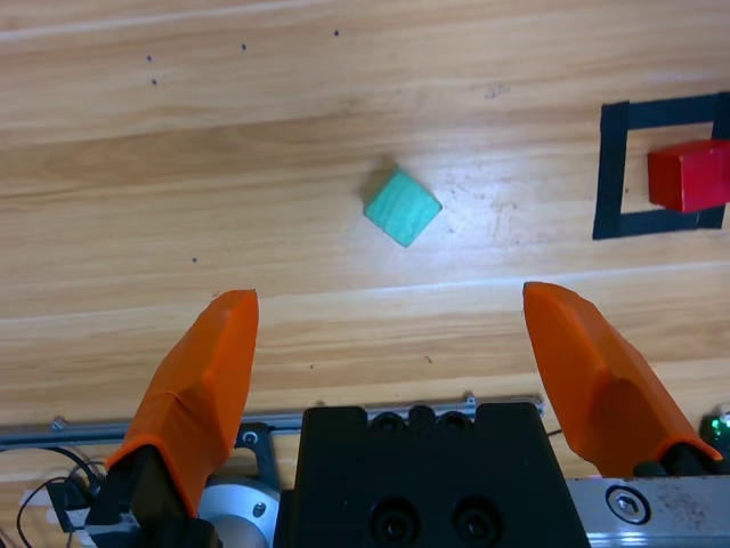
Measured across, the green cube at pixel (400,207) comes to 4.0 cm.
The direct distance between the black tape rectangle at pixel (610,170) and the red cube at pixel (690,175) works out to 5.3 cm.
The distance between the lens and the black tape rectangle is 34.1 cm.
